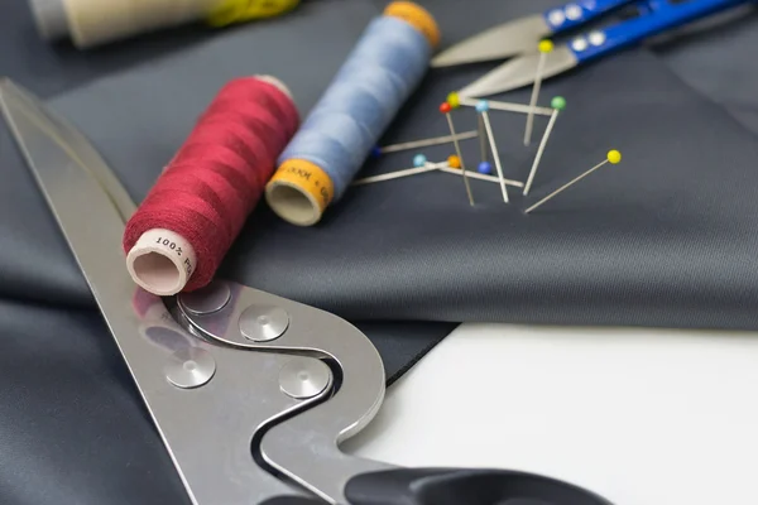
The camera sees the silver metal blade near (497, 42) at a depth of 353 mm.
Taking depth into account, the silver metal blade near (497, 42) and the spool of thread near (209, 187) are 106 mm apart.
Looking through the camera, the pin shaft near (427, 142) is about 328 mm away.
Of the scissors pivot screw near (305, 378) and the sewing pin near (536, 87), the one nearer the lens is the scissors pivot screw.
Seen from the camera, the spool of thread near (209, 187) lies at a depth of 290 mm.
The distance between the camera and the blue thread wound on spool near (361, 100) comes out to 325 mm.
